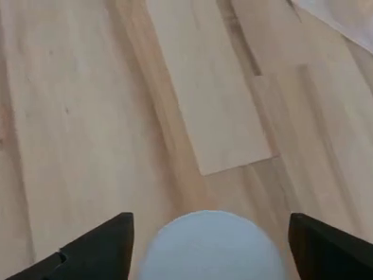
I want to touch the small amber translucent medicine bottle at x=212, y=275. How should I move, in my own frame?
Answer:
0.3 cm to the left, 0.3 cm down and 2.4 cm back
